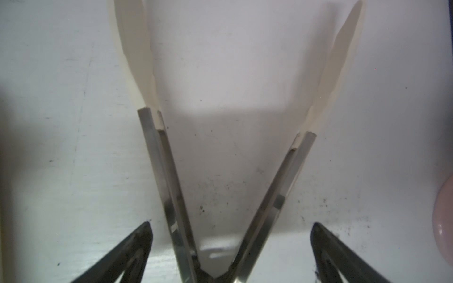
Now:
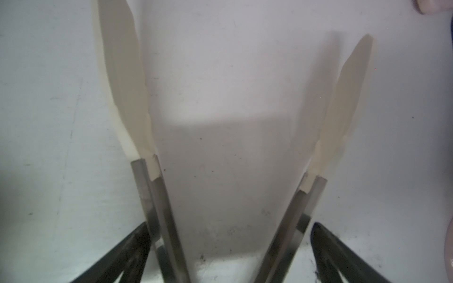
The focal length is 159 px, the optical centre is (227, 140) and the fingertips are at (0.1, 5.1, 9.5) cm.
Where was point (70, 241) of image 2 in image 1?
[85, 187]
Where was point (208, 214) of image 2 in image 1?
[207, 169]
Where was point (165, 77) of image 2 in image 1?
[168, 43]
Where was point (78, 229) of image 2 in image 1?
[92, 176]
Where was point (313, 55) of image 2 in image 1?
[309, 25]
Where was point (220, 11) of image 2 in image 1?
out of view
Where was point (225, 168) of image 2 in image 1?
[223, 128]
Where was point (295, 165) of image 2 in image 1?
[289, 128]
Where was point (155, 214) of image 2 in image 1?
[159, 159]
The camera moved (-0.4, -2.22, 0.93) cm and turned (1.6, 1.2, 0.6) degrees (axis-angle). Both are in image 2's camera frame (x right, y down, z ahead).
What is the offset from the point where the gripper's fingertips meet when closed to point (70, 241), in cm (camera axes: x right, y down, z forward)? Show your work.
In image 1: (85, 187)
Lens distortion: small
Corrected for the turn = (85, 187) rotated by (-1.6, -1.2, -0.6) degrees = (78, 194)
Shift in y = 194 - 241 = -47 px
Pixels from centre = 194 - 140 = 54 px
Depth = (focal length * move down - pixels from centre * move ahead) / shift = (159 * (-2.22) - 54 * 0.93) / (-47) = (-352.98 - 50.22) / (-47) = -403.2 / (-47) = 8.6 cm
Right of the camera ≈ -8.5 cm
Down from the camera ≈ 5.1 cm
Offset = (right, down, depth) - fingertips = (-8.5, 5.1, 8.6) - (0.1, 5.1, 9.5) = (-8.6, 0.0, -0.9) cm
Would the fingertips close on that exact spot? no
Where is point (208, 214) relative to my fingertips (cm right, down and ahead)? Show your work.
In image 1: (207, 169)
Lens distortion: small
Corrected for the turn = (207, 169) rotated by (-1.6, -1.2, -0.6) degrees = (204, 174)
Shift in y = 174 - 214 = -40 px
Pixels from centre = 174 - 140 = 34 px
Depth = (focal length * move down - pixels from centre * move ahead) / shift = (159 * (-2.22) - 34 * 0.93) / (-40) = (-352.98 - 31.62) / (-40) = -384.6 / (-40) = 9.6 cm
Right of the camera ≈ -1.1 cm
Down from the camera ≈ 4.2 cm
Offset = (right, down, depth) - fingertips = (-1.1, 4.2, 9.6) - (0.1, 5.1, 9.5) = (-1.2, -0.9, 0.1) cm
Would the fingertips close on that exact spot? yes
